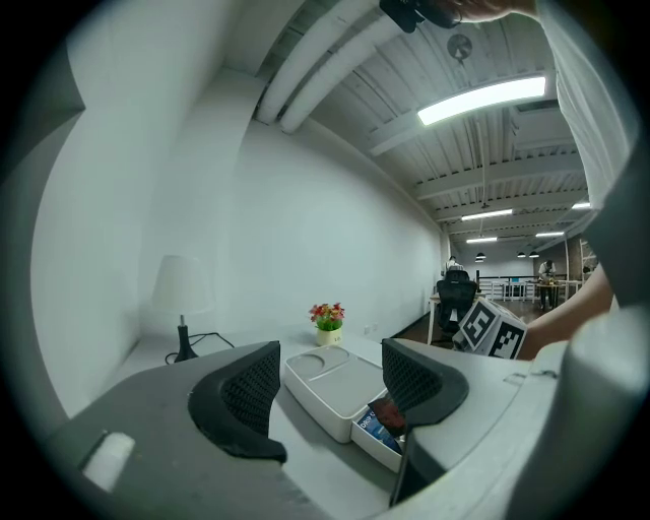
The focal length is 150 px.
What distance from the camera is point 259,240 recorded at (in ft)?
3.405

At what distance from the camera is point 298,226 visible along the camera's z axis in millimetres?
1238

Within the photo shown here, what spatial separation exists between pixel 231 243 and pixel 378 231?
1714mm

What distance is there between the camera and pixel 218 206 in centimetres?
68.4

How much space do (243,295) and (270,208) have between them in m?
0.660

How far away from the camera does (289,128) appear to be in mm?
1116

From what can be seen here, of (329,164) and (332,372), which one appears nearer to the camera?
(332,372)

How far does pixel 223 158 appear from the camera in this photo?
682 millimetres

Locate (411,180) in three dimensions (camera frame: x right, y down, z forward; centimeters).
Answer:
(172.6, -167.6, 271.3)

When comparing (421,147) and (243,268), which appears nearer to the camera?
(243,268)

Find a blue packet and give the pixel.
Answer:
(382, 432)

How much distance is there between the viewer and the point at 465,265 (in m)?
4.173

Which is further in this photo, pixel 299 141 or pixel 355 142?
pixel 355 142

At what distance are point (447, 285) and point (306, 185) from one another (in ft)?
6.679

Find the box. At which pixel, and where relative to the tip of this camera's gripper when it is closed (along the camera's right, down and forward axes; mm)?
(334, 391), offset (6, 228, 162)

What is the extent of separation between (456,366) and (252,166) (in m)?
1.368

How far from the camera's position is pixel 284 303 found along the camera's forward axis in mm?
1146

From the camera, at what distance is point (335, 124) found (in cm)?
141.7

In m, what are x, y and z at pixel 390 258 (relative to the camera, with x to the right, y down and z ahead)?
(0.916, -0.043, 2.154)
